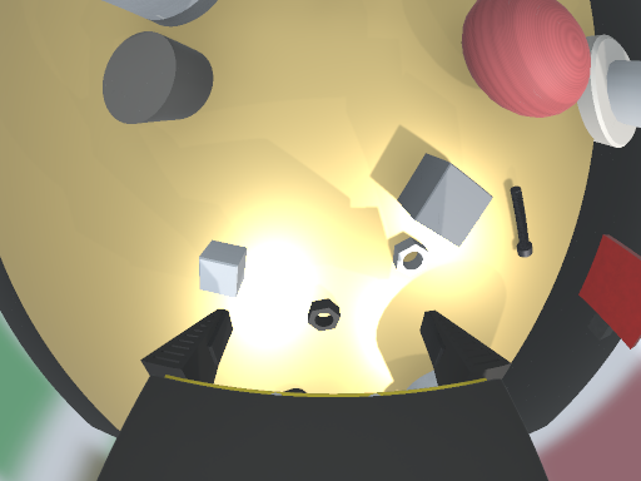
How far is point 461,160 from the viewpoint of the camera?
135 mm

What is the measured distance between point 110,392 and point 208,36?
0.443 meters

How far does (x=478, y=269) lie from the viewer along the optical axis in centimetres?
16.7

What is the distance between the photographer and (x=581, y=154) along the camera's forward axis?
0.126m

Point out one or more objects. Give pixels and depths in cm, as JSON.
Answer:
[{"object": "bolt", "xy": [522, 237], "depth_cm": 14.6}, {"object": "cylinder", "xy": [155, 79], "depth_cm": 7.9}, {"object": "nut", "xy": [412, 263], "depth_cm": 15.9}, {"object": "ball", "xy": [526, 55], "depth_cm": 6.1}, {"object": "cube", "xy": [222, 268], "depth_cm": 13.8}]

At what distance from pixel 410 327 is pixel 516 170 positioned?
13.6 centimetres

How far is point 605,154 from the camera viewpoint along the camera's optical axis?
0.949 metres

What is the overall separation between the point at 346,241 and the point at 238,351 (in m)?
0.130

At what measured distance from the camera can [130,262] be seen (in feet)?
0.534

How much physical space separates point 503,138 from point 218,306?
0.722 feet

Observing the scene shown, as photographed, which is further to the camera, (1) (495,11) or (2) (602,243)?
(2) (602,243)

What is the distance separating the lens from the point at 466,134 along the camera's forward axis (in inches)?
5.04

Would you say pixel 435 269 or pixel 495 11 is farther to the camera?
pixel 435 269

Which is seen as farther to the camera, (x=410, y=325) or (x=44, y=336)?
(x=44, y=336)

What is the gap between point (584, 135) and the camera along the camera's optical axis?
0.393ft

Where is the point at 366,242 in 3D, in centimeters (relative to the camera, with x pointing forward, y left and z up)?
(15.7, -2.7, -0.1)

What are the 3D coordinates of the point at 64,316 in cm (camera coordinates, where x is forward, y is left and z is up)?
(19.5, 29.1, -8.6)

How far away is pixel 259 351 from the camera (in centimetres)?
19.9
